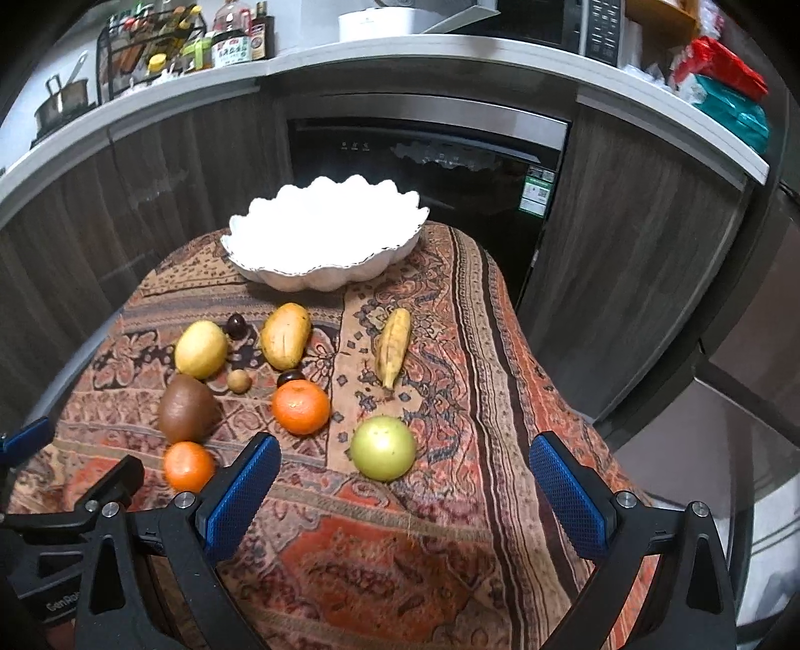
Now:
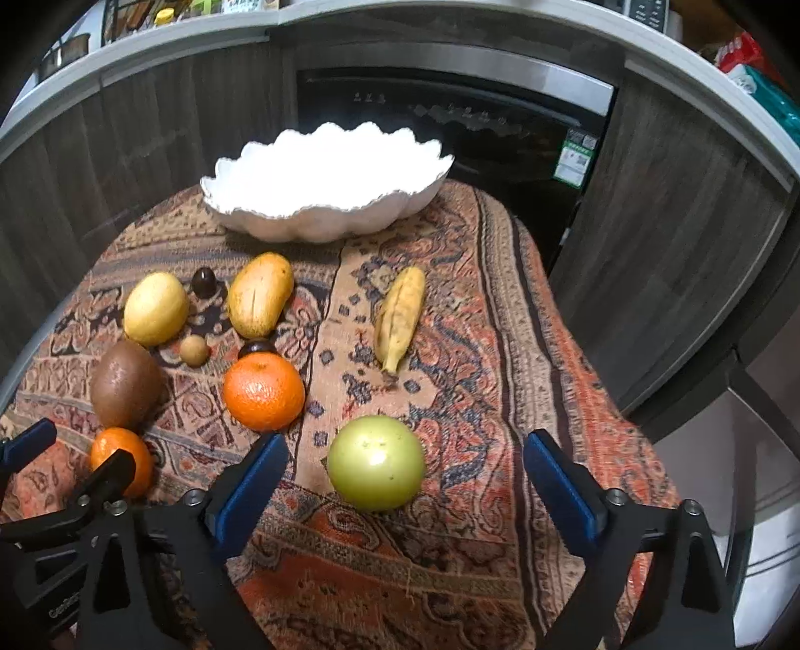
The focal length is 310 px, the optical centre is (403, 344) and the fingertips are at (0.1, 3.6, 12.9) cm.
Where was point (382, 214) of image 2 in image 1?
[375, 267]
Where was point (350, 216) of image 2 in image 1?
[350, 270]
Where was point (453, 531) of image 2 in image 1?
[439, 493]
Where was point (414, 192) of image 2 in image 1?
[398, 246]
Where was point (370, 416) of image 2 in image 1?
[377, 418]
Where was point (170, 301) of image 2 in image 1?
[215, 343]
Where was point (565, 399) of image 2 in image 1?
[520, 399]
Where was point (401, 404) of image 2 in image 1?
[398, 410]
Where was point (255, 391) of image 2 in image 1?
[298, 405]
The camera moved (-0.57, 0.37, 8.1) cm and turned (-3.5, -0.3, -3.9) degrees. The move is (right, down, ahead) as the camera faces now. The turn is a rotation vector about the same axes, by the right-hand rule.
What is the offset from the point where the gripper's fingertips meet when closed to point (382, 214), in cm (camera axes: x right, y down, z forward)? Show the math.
Same point in image 1: (375, 267)
Lens distortion: too large to triangulate
Depth ≈ 24.5 cm
Right of the camera ≈ -1.8 cm
Down from the camera ≈ -10.9 cm
Offset = (right, down, depth) - fingertips = (-1.8, -10.9, 24.5) - (0.1, 3.6, 12.9) = (-1.9, -14.5, 11.6) cm
Would closing now pinch that exact spot? no
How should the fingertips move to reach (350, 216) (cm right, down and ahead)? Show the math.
Same point in image 1: (350, 270)
Lens distortion: too large to triangulate
Depth ≈ 23.3 cm
Right of the camera ≈ -4.3 cm
Down from the camera ≈ -10.3 cm
Offset = (right, down, depth) - fingertips = (-4.3, -10.3, 23.3) - (0.1, 3.6, 12.9) = (-4.4, -13.9, 10.4) cm
Would closing now pinch that exact spot? no
